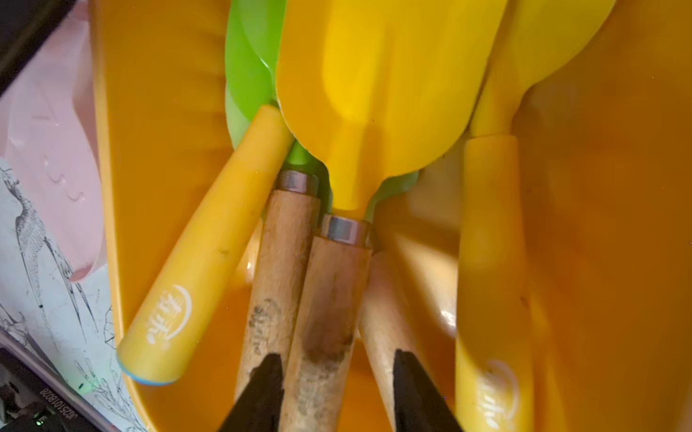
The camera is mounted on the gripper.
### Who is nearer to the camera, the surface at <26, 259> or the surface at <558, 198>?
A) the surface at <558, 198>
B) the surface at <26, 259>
A)

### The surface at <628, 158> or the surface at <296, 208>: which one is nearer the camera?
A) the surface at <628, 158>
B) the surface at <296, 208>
A)

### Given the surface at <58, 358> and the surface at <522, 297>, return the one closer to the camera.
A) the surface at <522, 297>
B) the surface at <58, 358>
A)

